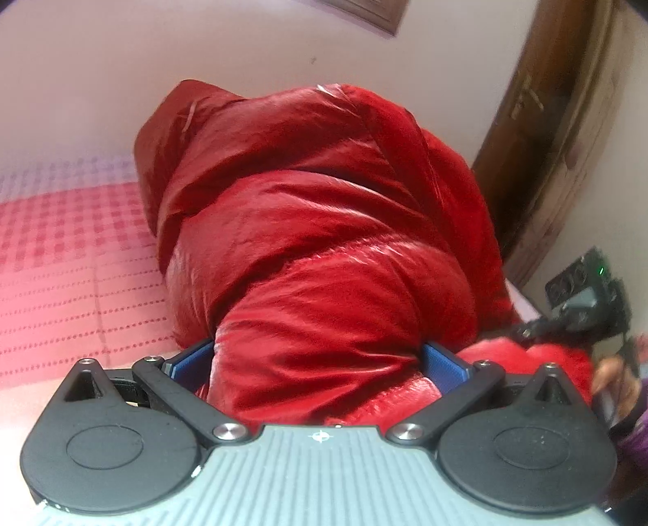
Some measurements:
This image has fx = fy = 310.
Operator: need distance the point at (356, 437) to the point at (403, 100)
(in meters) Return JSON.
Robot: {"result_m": 0.683}
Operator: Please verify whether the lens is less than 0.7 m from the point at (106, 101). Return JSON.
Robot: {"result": true}
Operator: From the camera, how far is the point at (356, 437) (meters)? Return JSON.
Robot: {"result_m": 0.061}
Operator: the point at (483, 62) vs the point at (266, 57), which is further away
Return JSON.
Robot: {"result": "point at (483, 62)"}
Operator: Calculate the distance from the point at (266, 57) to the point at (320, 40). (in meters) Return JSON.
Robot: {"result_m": 0.104}
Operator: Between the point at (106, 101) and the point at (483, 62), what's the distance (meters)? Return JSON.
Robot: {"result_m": 0.843}
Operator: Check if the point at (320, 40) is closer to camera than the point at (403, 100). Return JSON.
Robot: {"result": true}
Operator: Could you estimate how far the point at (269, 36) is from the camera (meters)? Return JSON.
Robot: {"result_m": 0.389}
